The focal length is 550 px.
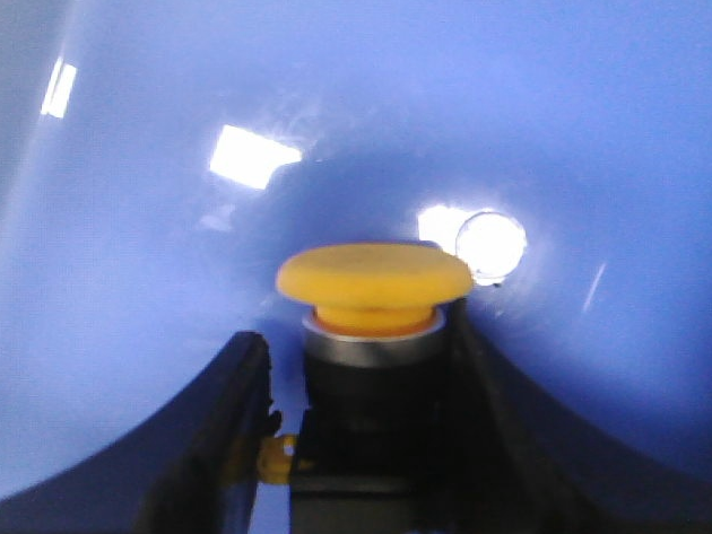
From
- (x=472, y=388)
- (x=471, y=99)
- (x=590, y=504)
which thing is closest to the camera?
(x=590, y=504)

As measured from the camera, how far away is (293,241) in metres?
0.13

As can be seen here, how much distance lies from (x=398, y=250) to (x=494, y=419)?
0.04 m

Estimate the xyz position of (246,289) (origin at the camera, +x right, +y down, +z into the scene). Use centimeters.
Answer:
(-2.5, 0.5, 13.0)

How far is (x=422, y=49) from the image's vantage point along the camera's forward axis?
0.12 meters

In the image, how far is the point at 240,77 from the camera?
0.406 feet

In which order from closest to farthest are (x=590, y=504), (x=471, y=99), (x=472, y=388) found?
(x=590, y=504), (x=472, y=388), (x=471, y=99)

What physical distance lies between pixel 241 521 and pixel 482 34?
4.38 inches

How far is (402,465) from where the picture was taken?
10.6cm

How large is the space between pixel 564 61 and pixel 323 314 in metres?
0.08

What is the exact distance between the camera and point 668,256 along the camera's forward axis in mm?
128

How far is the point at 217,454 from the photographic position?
0.08 meters

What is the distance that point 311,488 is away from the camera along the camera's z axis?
10.4 cm

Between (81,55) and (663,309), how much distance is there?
0.14 m

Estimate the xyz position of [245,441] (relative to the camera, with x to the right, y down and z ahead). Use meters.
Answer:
(-0.020, 0.031, 0.101)

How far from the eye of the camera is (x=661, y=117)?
12.5 cm

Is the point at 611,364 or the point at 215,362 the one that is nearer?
the point at 215,362

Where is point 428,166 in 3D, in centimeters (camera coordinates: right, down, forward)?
(1.7, -2.3, 12.7)

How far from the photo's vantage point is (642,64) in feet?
0.41

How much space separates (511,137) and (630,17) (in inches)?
1.44

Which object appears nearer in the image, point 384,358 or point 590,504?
point 590,504

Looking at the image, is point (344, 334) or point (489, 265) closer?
point (344, 334)

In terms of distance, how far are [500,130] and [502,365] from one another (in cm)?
5.5
